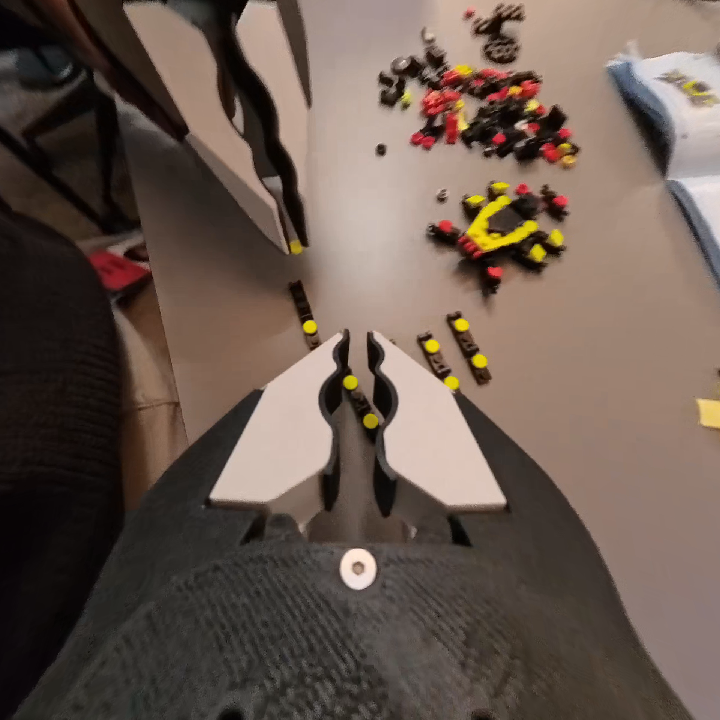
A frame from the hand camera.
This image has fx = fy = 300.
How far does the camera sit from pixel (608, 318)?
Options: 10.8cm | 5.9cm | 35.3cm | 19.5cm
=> 19.5cm
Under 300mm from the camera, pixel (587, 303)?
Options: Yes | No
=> Yes
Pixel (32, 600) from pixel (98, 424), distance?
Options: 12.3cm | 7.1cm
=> 7.1cm
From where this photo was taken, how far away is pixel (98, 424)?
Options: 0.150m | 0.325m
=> 0.150m
